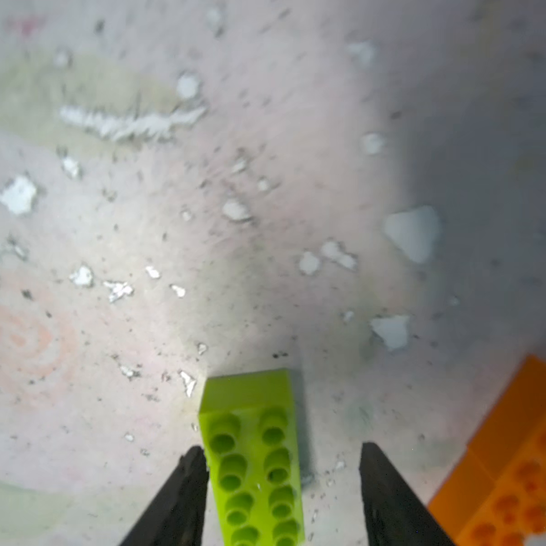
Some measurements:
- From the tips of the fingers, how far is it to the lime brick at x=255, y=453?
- 0.008 meters
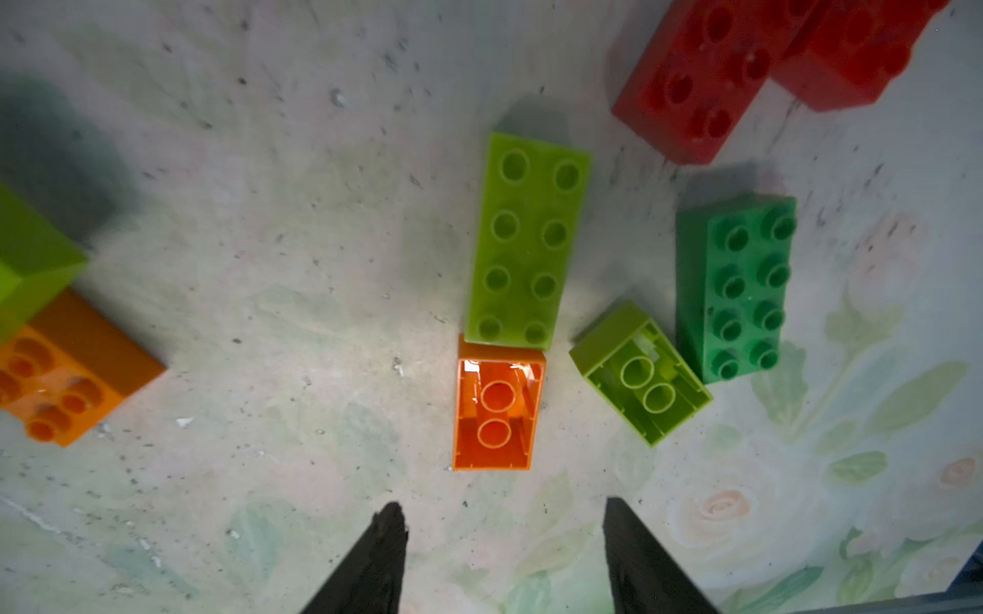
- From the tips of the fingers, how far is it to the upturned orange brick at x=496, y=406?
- 0.041 meters
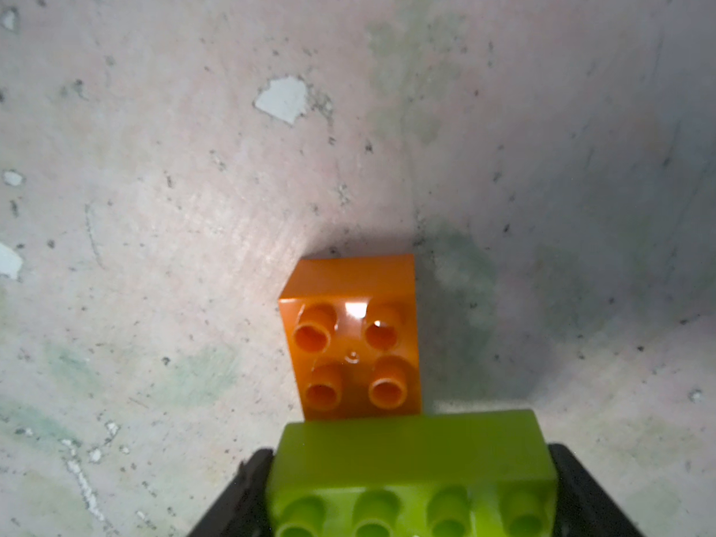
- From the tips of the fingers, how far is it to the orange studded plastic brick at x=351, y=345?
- 0.032 meters
